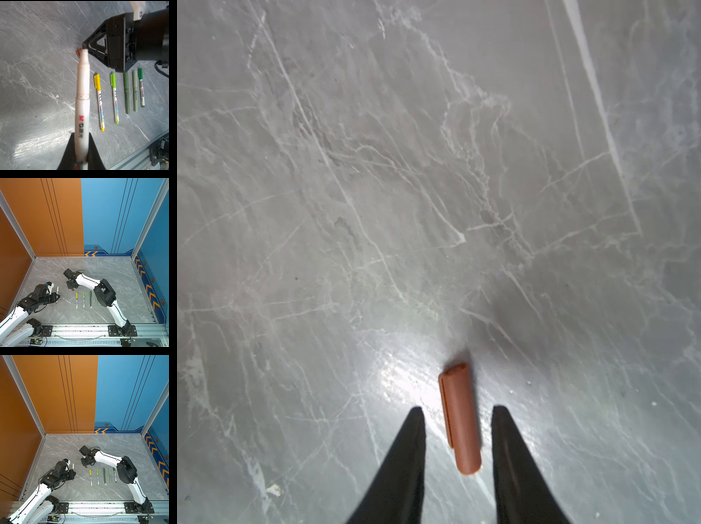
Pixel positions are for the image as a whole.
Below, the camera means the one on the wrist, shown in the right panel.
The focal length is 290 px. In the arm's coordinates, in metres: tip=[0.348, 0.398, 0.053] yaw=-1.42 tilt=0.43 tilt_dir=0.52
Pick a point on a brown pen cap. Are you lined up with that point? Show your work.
Brown pen cap: pixel (455, 385)
Spot straight below the gripper: (467, 376)
Gap right in the picture ≈ -0.005 m
Gap up in the picture ≈ -0.003 m
Picture right, in the arm's axes = (cos(yaw), sin(yaw)) = (cos(-1.42), sin(-1.42)) = (0.150, -0.989)
Picture up, in the arm's axes = (-sin(yaw), cos(yaw)) = (0.989, 0.150)
Move = gap right * picture right + gap up * picture up = -0.005 * (0.150, -0.989) + (-0.003) * (0.989, 0.150) = (-0.004, 0.004) m
Target = tip + move = (0.348, 0.398) + (-0.004, 0.004) = (0.344, 0.402) m
Length of the move = sqrt((-0.004)^2 + 0.004^2) = 0.006 m
Lined up (within 0.02 m)? 0.006 < 0.02, so yes
